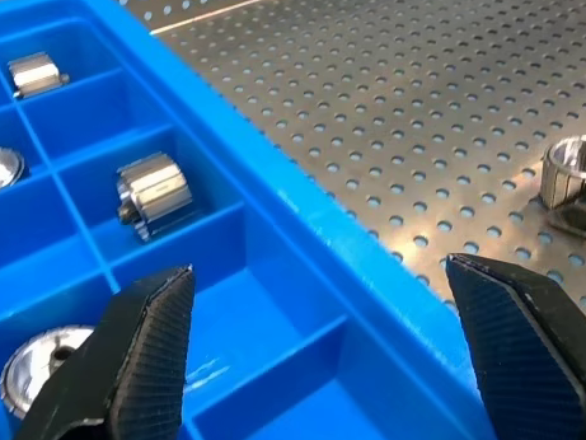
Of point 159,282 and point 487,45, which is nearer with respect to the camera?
point 159,282

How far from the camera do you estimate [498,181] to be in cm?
25.2

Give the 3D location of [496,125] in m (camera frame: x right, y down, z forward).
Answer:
(0.115, -0.054, 0.285)

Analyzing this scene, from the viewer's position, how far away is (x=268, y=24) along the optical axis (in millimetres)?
369

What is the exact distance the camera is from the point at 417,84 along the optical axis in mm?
316

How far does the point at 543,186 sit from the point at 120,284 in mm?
191

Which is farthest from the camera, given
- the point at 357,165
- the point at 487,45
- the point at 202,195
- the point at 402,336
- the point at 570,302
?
the point at 487,45

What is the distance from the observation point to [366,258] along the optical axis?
13.5cm

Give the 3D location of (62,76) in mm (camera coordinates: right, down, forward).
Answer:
(-122, -76, 256)

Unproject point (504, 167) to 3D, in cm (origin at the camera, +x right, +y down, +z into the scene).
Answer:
(10.8, -2.7, 26.0)

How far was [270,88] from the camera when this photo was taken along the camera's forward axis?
0.31 metres

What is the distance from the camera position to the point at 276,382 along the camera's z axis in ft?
0.45

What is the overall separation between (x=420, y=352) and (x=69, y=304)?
0.10 meters

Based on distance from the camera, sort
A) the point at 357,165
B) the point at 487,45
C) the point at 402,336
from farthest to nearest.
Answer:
1. the point at 487,45
2. the point at 357,165
3. the point at 402,336

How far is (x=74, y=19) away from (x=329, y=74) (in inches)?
6.06

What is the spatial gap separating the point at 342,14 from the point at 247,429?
321 millimetres

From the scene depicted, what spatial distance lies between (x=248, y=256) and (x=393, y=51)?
21.6 centimetres

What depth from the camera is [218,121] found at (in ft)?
0.58

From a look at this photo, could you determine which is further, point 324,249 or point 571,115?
point 571,115

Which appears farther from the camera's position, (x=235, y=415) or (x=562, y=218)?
(x=562, y=218)

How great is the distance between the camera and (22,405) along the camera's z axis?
0.13 meters

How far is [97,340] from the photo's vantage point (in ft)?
0.24

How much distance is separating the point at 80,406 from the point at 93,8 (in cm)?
23.3
